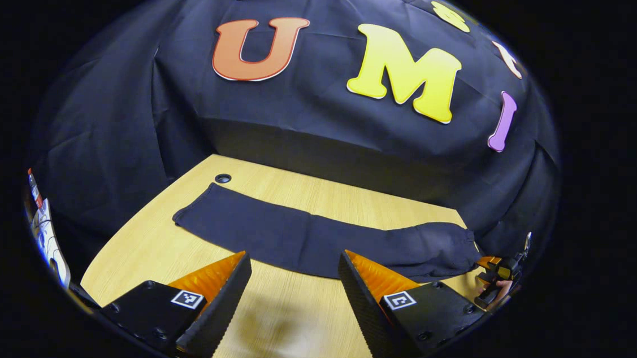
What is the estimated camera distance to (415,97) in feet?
1.41

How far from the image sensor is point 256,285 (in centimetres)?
26.0

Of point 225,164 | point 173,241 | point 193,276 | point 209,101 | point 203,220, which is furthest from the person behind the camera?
point 225,164

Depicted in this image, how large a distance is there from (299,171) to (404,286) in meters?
0.55

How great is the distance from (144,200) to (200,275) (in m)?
0.79

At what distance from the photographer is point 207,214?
37.0cm

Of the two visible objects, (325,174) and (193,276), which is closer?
(193,276)

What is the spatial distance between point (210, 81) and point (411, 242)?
0.81 metres

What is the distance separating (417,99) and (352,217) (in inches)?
17.46

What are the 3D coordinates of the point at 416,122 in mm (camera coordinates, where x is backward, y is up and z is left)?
(-471, 193, -302)

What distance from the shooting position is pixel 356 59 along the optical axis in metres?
0.39

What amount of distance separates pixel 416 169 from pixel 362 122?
0.27 m

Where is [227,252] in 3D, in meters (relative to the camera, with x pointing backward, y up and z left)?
(-0.304, -0.171, 0.181)

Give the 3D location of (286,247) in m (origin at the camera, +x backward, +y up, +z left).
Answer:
(-0.358, -0.166, 0.067)

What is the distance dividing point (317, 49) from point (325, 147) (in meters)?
0.34

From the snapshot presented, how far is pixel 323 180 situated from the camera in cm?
63.5

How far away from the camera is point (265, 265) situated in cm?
30.5

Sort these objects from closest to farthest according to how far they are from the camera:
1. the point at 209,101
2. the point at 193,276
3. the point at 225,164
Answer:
the point at 193,276 < the point at 209,101 < the point at 225,164

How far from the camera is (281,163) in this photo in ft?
1.98

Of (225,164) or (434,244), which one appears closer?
(434,244)

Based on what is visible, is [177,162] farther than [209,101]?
Yes

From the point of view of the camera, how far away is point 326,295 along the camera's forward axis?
0.900 feet

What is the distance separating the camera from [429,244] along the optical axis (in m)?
0.39
